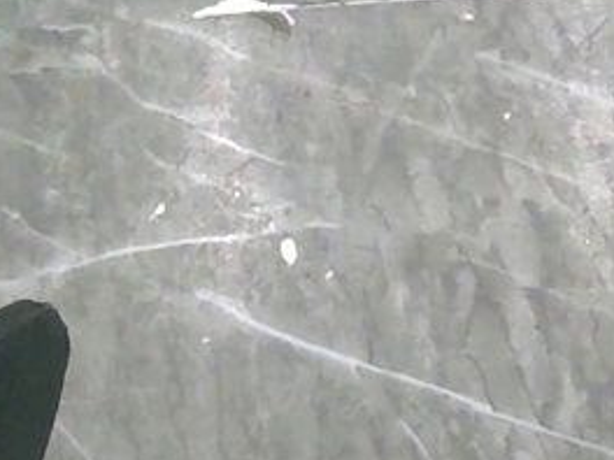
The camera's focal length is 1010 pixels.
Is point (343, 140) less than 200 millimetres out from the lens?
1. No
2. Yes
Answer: 1
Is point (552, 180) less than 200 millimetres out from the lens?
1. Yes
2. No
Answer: 2
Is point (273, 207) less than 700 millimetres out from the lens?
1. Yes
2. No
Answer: 1
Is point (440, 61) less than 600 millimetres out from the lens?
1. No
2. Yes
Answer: 2
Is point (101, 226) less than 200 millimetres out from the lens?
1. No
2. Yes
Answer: 1
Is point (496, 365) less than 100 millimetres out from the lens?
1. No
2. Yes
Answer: 1
